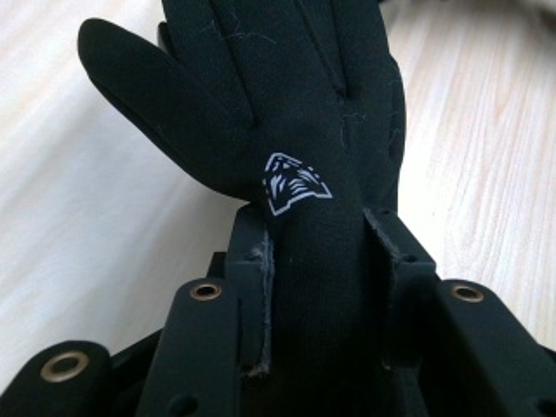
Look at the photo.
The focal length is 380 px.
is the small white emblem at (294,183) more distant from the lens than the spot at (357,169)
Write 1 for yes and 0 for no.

0

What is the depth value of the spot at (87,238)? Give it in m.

0.170 meters, roughly.

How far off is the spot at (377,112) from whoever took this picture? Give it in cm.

The spot at (377,112) sits about 12.6 centimeters away.

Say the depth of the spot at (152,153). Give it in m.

I'd say 0.192 meters.

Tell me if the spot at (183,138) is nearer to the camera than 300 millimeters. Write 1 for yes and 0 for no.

1

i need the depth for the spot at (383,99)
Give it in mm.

I'd say 129 millimeters.

